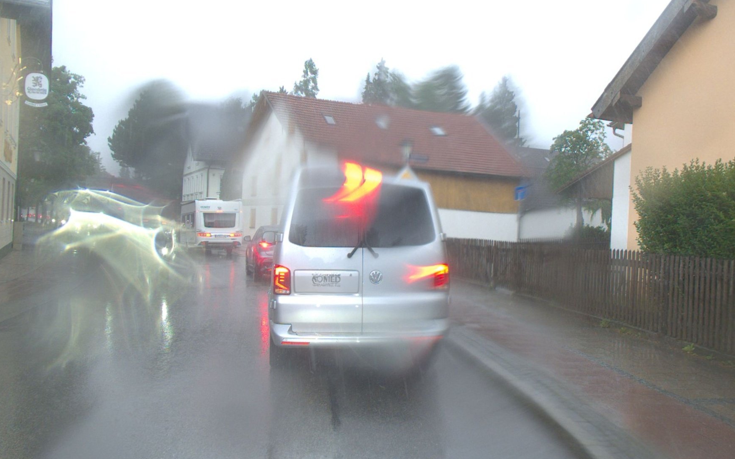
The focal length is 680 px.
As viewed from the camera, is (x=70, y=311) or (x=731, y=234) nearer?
(x=731, y=234)

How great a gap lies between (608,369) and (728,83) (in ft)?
25.7

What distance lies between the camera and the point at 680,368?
7079mm

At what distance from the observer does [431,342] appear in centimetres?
668

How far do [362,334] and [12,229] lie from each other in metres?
26.8

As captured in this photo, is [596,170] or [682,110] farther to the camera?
[596,170]

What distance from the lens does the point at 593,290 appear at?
1071cm

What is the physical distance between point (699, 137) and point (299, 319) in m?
9.80

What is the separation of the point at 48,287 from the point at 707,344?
44.9 ft

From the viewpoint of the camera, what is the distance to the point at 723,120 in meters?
12.5

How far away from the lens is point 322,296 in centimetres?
666

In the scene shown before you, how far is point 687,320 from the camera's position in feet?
27.4

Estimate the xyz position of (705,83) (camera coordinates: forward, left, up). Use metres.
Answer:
(12.85, -6.42, 2.64)

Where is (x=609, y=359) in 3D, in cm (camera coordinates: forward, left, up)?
(745, -265, -136)

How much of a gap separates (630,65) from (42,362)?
38.5 ft

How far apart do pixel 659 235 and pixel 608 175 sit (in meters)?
19.8

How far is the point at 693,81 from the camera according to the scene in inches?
515

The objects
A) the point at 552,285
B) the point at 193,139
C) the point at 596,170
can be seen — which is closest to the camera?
the point at 552,285

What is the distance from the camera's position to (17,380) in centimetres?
687

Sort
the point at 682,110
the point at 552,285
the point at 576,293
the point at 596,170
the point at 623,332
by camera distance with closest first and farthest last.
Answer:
the point at 623,332 < the point at 576,293 < the point at 552,285 < the point at 682,110 < the point at 596,170

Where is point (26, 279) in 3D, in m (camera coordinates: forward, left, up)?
(17.32, 8.66, -1.21)

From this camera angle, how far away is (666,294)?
8.92 metres

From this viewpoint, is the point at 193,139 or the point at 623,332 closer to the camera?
the point at 623,332
